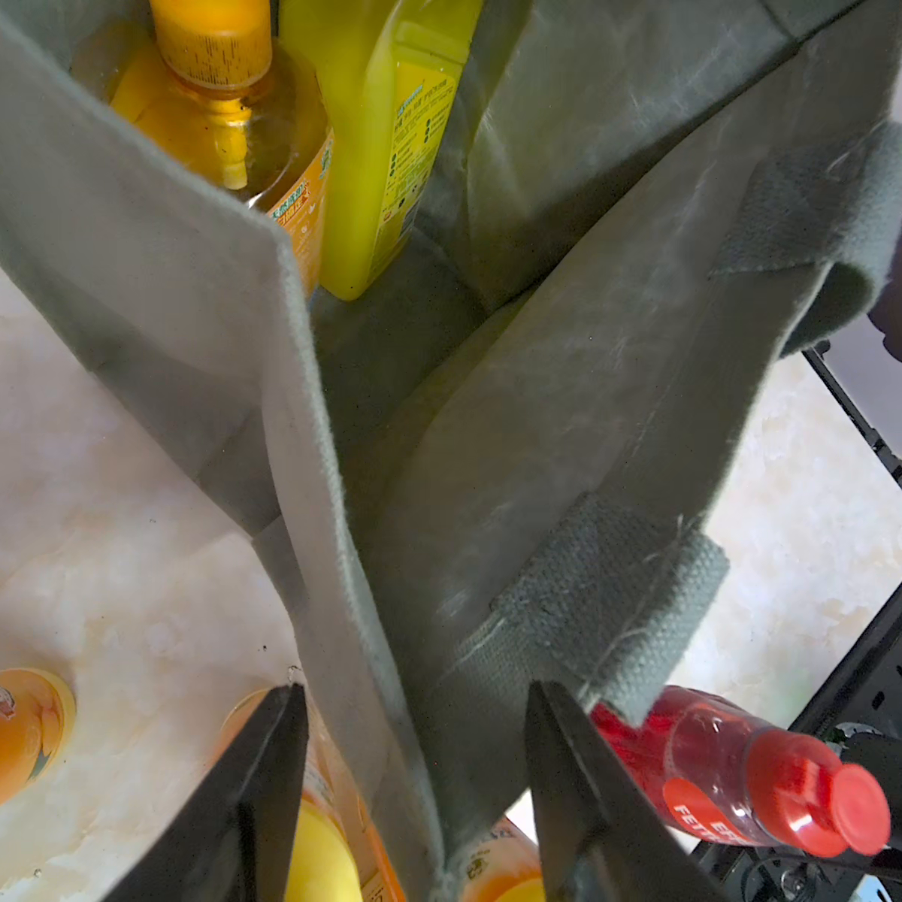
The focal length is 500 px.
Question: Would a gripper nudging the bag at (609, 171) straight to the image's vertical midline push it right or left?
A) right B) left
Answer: B)

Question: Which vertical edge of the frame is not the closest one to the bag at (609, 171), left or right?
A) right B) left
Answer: B)

